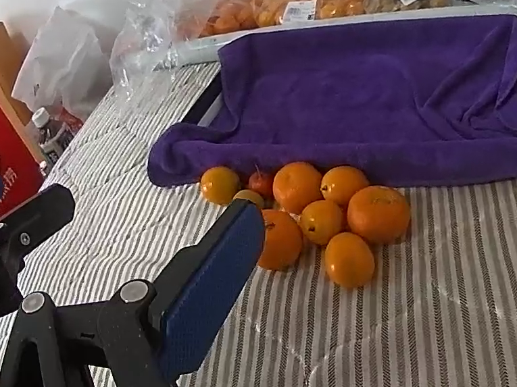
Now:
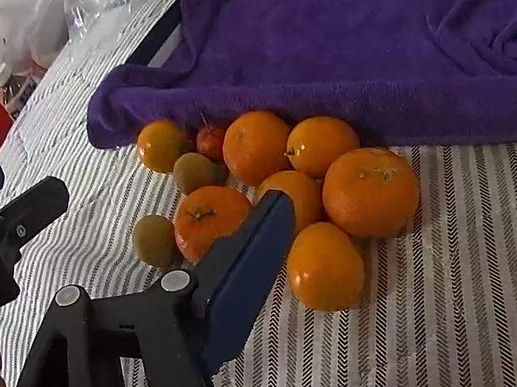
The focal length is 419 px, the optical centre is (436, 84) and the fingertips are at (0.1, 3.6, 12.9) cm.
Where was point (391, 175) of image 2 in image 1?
[392, 201]
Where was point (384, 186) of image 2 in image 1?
[388, 208]
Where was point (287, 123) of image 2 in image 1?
[319, 170]
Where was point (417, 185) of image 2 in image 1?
[408, 209]
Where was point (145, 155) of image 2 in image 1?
[208, 191]
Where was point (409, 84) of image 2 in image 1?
[401, 145]
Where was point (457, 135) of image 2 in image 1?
[435, 179]
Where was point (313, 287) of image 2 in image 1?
[342, 271]
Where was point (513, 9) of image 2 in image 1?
[479, 92]
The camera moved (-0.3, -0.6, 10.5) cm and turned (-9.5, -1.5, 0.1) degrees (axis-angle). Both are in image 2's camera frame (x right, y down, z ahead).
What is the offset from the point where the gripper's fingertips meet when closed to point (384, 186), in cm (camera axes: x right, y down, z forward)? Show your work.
In image 1: (388, 208)
Lens distortion: too large to triangulate
Depth ≈ 16.8 cm
Right of the camera ≈ -2.2 cm
Down from the camera ≈ 4.2 cm
Offset = (right, down, depth) - fingertips = (-2.2, 4.2, 16.8) - (0.1, 3.6, 12.9) = (-2.3, 0.6, 3.9) cm
Between the fingers? no
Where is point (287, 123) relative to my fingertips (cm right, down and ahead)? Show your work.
In image 1: (319, 170)
Lens distortion: small
Corrected for the turn = (319, 170) rotated by (9.5, 1.5, -0.1) degrees = (333, 99)
Shift in x = 333 - 287 = 46 px
Pixels from centre = 333 - 436 = -103 px
Depth = (focal length * move right - pixels from centre * move ahead) / shift = (419 * (-0.3) - (-103) * 10.5) / 46 = (-125.7 - (-1081.5)) / 46 = 955.8 / 46 = 20.8 cm
Right of the camera ≈ -7.7 cm
Down from the camera ≈ 2.0 cm
Offset = (right, down, depth) - fingertips = (-7.7, 2.0, 20.8) - (0.1, 3.6, 12.9) = (-7.8, -1.6, 7.9) cm
Between the fingers? no
